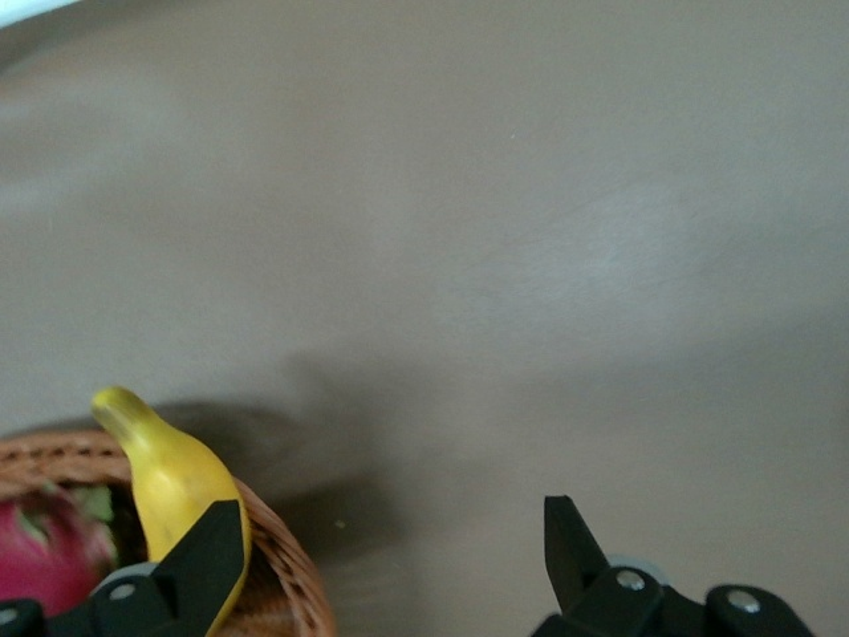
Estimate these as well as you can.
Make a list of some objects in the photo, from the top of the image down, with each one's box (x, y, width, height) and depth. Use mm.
yellow banana: [92, 388, 159, 246], 202 mm
brown wicker basket: [0, 430, 336, 207], 262 mm
pink dragon fruit: [0, 486, 117, 131], 248 mm

